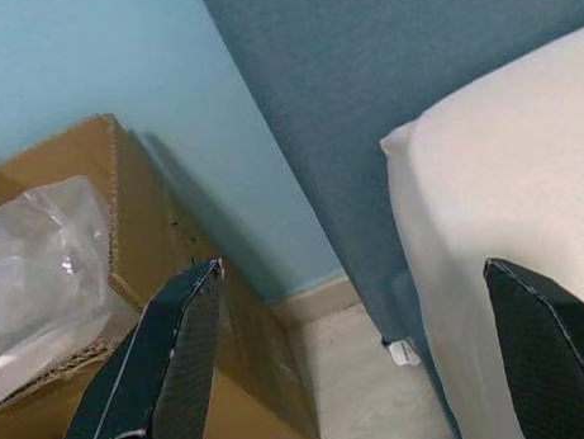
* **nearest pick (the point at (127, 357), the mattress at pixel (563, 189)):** the point at (127, 357)
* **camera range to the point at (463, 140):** 304 millimeters
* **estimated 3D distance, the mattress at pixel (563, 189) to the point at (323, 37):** 187 millimeters
